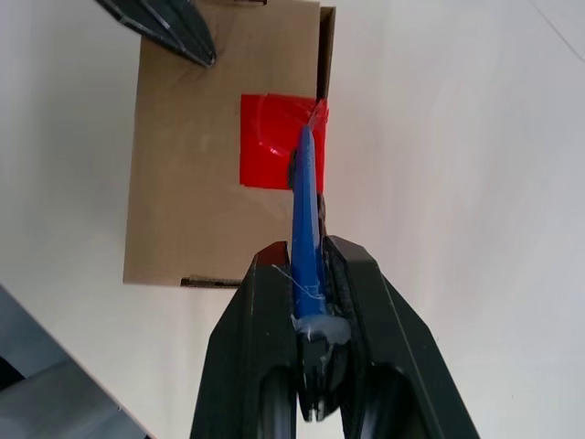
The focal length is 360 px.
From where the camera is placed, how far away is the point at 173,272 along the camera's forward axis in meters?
0.156

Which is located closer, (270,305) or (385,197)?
(270,305)

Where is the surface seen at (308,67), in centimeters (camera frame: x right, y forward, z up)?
(1.0, 16.5, 7.0)

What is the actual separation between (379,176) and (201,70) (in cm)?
12.5

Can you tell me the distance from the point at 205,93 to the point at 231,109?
0.044ft

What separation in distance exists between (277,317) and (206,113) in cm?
12.2

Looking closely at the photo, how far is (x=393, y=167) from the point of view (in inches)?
9.05

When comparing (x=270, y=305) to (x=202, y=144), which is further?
(x=202, y=144)

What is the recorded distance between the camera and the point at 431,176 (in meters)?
0.232

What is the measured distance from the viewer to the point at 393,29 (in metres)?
0.232

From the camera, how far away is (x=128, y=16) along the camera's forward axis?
13.4 cm

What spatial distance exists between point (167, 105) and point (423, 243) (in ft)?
0.562

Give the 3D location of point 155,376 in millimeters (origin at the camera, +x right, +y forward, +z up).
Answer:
(-82, 223, -98)

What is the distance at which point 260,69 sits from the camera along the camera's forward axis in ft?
0.536

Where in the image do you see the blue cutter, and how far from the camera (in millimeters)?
(305, 206), 88 millimeters

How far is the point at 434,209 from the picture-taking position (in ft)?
0.761

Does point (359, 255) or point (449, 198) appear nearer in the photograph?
point (359, 255)

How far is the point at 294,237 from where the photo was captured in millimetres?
81
